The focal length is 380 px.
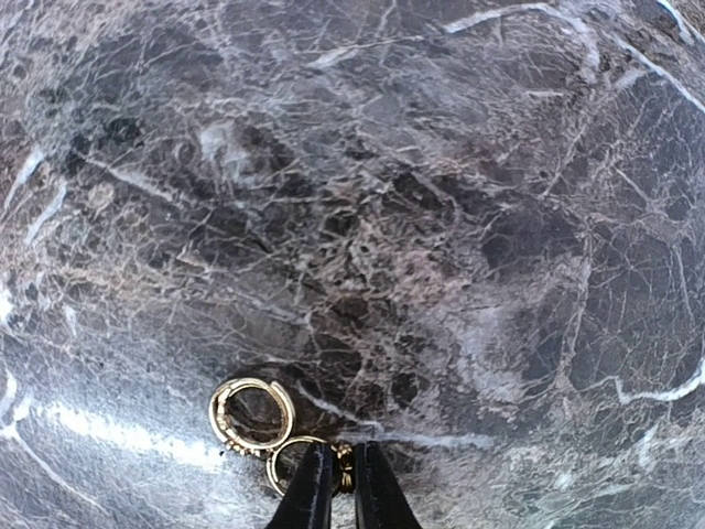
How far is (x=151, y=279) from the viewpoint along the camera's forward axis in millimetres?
90

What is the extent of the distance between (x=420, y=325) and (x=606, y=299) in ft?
0.205

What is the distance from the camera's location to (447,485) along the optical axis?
0.323 ft

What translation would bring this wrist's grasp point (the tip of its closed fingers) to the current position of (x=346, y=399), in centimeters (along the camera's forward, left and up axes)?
(0.1, -0.1, 1.7)

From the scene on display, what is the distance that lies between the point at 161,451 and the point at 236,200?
0.249ft

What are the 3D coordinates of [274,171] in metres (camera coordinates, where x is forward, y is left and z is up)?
(0.090, 0.016, 0.023)

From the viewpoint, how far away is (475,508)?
0.100 metres

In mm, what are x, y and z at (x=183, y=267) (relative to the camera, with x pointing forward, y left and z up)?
(90, 40, -1)

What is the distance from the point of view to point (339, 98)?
0.293 feet

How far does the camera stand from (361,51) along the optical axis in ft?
0.291

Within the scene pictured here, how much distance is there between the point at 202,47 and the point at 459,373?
0.113m

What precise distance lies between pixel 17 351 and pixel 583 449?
0.192 metres

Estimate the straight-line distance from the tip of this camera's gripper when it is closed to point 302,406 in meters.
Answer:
0.018

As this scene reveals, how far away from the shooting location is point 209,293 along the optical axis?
91mm

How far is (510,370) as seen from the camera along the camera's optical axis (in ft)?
0.318

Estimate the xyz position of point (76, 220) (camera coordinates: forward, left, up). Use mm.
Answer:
(88, 74, 12)

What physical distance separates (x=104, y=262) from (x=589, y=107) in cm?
15.0

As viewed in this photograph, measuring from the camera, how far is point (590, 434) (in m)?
0.101

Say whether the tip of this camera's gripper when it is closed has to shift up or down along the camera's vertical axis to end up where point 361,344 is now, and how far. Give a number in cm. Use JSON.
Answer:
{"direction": "up", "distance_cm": 3.2}

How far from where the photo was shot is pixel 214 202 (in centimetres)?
9.0

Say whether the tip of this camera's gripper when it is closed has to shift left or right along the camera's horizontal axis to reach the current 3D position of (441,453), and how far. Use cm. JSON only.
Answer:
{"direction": "right", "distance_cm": 2.8}

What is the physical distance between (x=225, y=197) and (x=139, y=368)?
0.053 m
